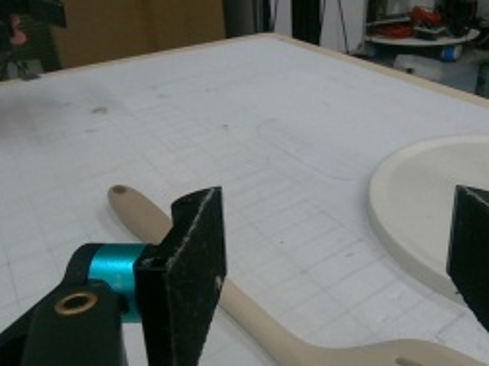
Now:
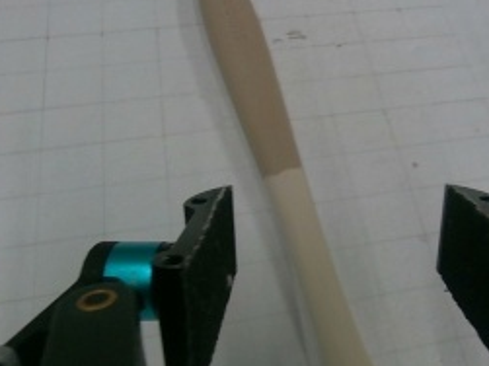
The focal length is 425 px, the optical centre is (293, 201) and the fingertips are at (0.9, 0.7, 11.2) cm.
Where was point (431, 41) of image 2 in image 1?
[264, 185]
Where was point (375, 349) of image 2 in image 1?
[304, 336]
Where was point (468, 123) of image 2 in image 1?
[303, 213]
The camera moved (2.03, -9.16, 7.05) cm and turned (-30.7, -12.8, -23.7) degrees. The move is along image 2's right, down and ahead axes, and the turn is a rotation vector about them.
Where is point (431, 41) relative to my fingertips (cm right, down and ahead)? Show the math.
Match in image 1: (264, 185)
Lens distortion: small
Corrected for the turn = (264, 185) rotated by (30.7, 12.8, 23.7) degrees = (428, -60)
Disparity in y = -60 - 41 = -101 px
Pixels from centre = -60 - 201 = -261 px
Depth = (focal length · move down - pixels from centre · move ahead) / disparity = (425 · (-9.16) - (-261) · 7.05) / (-101) = (-3893 - (-1840.05)) / (-101) = -2052.95 / (-101) = 20.3 cm
Right of the camera = (x - centre x) · depth / focal length = (431 - 293) · 20.3 / 425 = 6.6 cm
Down from the camera = (y - centre y) · depth / focal length = (41 - 201) · 20.3 / 425 = -7.6 cm
From the fingertips = (right, down, depth) - fingertips = (6.6, -7.6, 20.3) - (0.9, 0.7, 11.2) = (5.7, -8.3, 9.1) cm
Would closing now pinch that exact spot? no
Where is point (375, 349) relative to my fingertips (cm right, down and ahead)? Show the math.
Match in image 1: (304, 336)
Lens distortion: small
Corrected for the turn = (304, 336) rotated by (30.7, 12.8, 23.7) degrees = (391, 122)
Disparity in y = 122 - 349 = -227 px
Pixels from centre = 122 - 201 = -79 px
Depth = (focal length · move down - pixels from centre · move ahead) / disparity = (425 · (-9.16) - (-79) · 7.05) / (-227) = (-3893 - (-556.95)) / (-227) = -3336.05 / (-227) = 14.7 cm
Right of the camera = (x - centre x) · depth / focal length = (375 - 293) · 14.7 / 425 = 2.8 cm
Down from the camera = (y - centre y) · depth / focal length = (349 - 201) · 14.7 / 425 = 5.1 cm
From the fingertips = (right, down, depth) - fingertips = (2.8, 5.1, 14.7) - (0.9, 0.7, 11.2) = (1.9, 4.4, 3.5) cm
Would closing now pinch that exact spot? no
